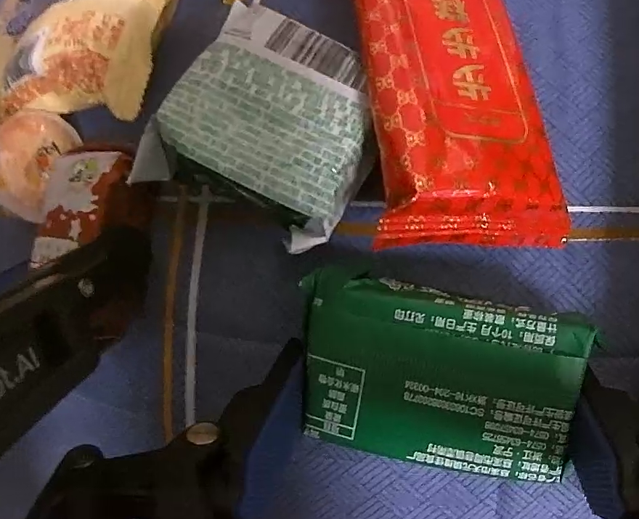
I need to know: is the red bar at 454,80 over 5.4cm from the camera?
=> Yes
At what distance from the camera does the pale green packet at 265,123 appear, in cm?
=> Its depth is about 11.1cm.
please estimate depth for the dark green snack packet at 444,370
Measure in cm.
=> 9.4cm from the camera.
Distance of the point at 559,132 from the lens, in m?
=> 0.120m, roughly.
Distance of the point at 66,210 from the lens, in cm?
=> Maybe 13.6cm.
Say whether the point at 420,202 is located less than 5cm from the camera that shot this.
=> No
